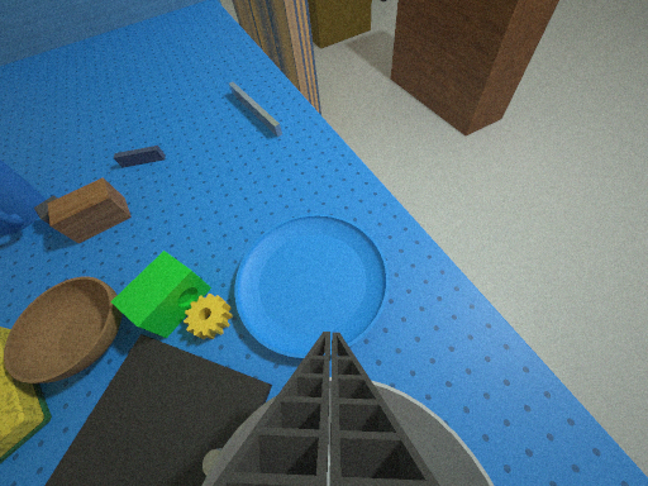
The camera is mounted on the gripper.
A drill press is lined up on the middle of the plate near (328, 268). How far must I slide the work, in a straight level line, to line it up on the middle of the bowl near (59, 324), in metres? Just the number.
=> 0.223
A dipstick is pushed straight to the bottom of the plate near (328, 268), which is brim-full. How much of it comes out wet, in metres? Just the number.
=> 0.009
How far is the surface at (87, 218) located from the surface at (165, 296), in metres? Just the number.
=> 0.174
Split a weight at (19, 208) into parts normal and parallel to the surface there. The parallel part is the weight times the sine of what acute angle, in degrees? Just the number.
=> 82
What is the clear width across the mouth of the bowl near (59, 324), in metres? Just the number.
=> 0.087
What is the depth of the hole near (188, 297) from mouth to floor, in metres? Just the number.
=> 0.005
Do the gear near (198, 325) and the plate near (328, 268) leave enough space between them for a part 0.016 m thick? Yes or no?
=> No
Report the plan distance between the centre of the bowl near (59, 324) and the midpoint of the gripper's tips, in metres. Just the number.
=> 0.246
